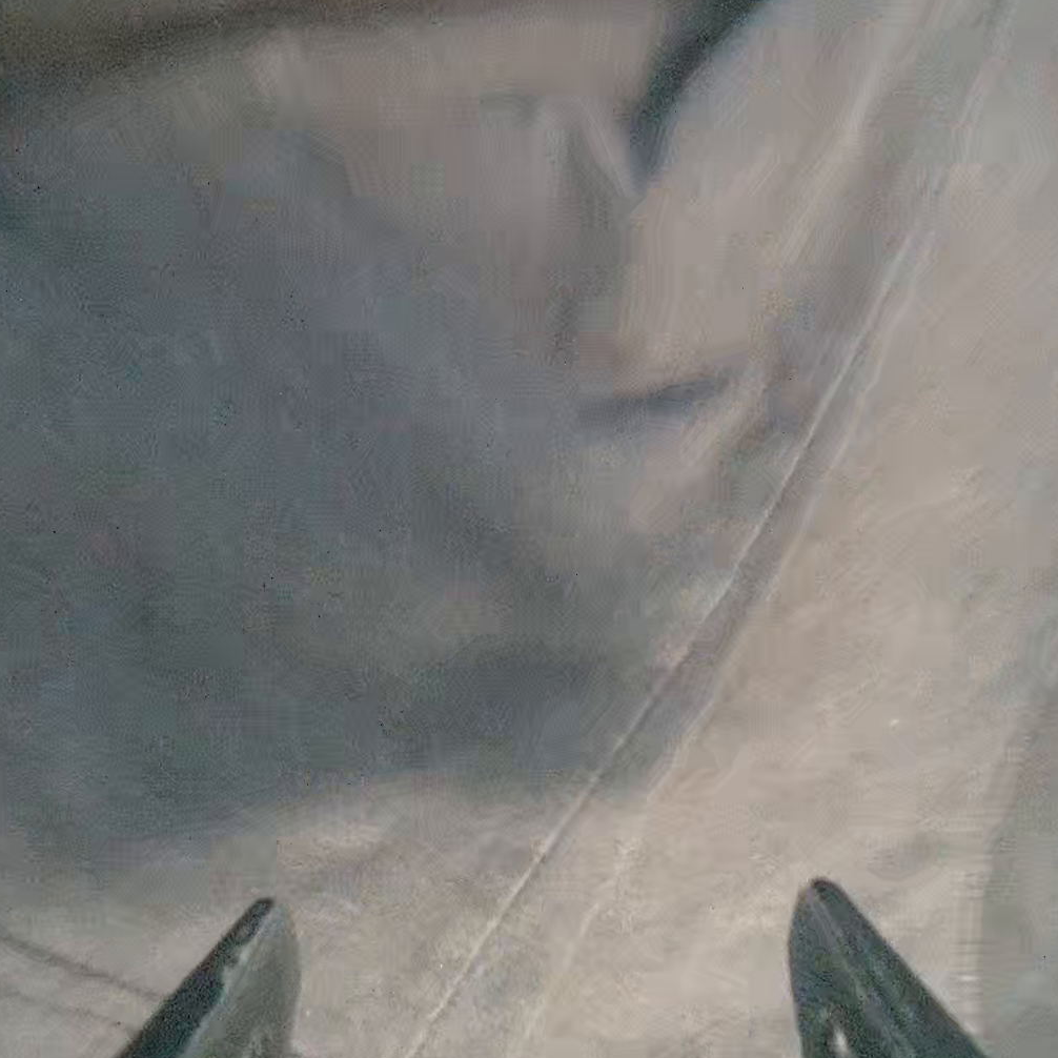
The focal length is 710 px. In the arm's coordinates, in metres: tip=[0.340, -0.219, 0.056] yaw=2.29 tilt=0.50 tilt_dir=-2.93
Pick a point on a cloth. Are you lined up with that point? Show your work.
Cloth: at (302, 482)
Spot straight below the gripper: (475, 767)
Offset right in the picture ≈ -0.030 m
Offset up in the picture ≈ 0.050 m
Picture right, in the arm's axes = (cos(yaw), sin(yaw)) = (cos(2.29), sin(2.29)) = (-0.659, 0.752)
Picture up, in the arm's axes = (-sin(yaw), cos(yaw)) = (-0.752, -0.659)
Move = offset right * picture right + offset up * picture up = -0.030 * (-0.659, 0.752) + 0.050 * (-0.752, -0.659) = (-0.018, -0.056) m
New position = tip + move = (0.340, -0.219) + (-0.018, -0.056) = (0.322, -0.275) m
Distance to move = sqrt((-0.018)^2 + (-0.056)^2) = 0.059 m
Lined up (within 0.02 m)? 0.059 >= 0.02, so no
